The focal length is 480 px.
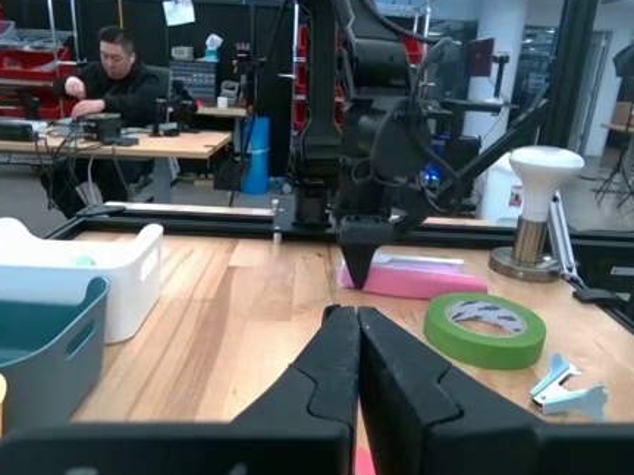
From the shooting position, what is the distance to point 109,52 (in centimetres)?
232.0

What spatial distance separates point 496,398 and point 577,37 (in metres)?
0.755

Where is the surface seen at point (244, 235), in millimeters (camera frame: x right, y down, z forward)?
(-117, -3, 764)

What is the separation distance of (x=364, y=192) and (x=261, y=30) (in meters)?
4.434

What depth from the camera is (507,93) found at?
12.112 ft

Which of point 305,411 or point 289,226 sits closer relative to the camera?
point 305,411

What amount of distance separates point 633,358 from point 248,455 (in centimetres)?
55.7

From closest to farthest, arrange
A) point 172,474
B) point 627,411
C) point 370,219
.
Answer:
point 172,474, point 627,411, point 370,219

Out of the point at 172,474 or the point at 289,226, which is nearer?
the point at 172,474

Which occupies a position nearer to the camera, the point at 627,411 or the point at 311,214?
the point at 627,411

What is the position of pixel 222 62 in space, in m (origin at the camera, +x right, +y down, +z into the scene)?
(-0.916, -1.695, 4.623)

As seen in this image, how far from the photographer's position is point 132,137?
2.204 m

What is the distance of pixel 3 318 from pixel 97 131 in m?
1.872

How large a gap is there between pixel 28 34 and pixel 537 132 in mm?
4683

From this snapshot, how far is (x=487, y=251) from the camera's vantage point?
0.757 m

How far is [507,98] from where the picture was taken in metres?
3.631

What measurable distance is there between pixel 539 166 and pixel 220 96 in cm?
431.0

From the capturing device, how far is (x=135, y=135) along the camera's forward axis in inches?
89.24

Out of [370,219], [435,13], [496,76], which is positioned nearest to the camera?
[370,219]

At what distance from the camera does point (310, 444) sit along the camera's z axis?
0.034m

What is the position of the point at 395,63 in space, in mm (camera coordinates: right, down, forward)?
(83, -183, 505)

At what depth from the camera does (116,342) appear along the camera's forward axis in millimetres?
445

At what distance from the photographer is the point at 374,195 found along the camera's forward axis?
1.745 feet
